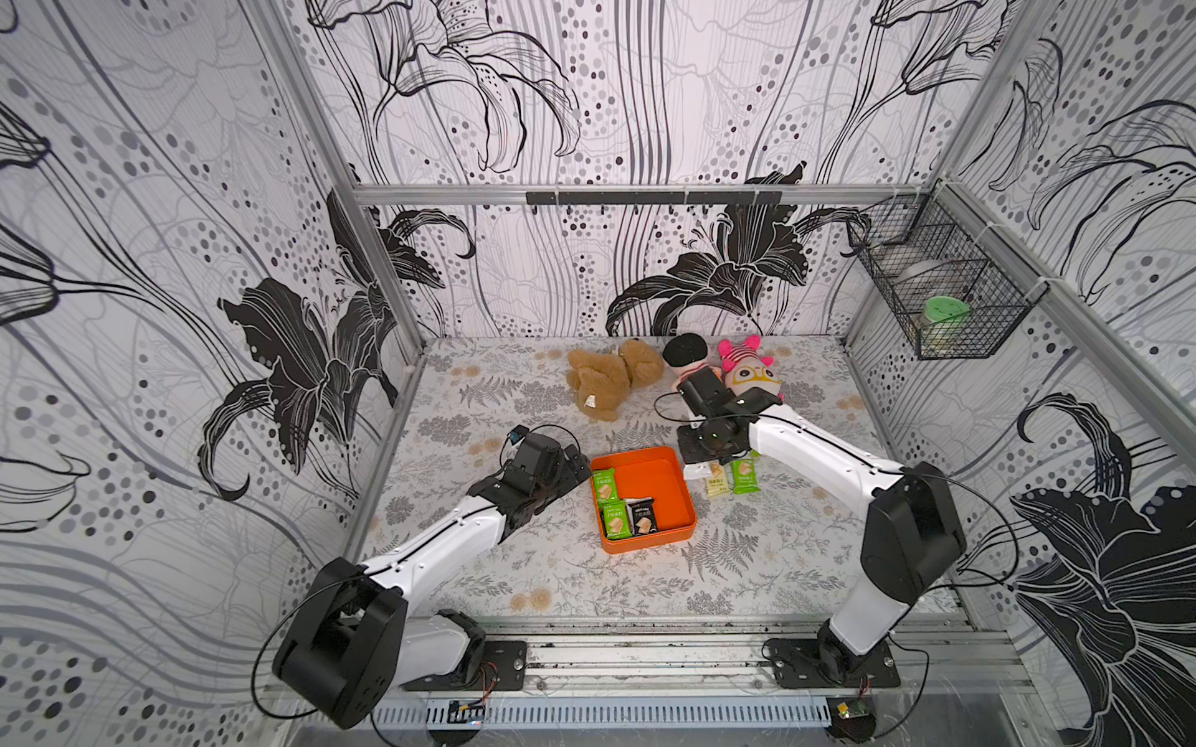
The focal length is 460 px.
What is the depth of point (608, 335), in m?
1.262
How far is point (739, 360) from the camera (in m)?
1.114
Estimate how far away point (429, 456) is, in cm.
102.0
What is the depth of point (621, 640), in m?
0.783
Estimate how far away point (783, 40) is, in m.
0.757
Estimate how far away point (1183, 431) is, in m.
0.514
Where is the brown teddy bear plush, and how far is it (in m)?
(602, 383), 1.012 m
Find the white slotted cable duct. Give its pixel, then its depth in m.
(715, 712), 0.713 m
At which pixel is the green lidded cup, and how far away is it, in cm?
(940, 329), 82.9 cm
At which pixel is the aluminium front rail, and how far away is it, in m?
(637, 653), 0.769 m
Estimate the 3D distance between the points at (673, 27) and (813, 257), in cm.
58.6
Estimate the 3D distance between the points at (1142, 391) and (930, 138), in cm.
58.1
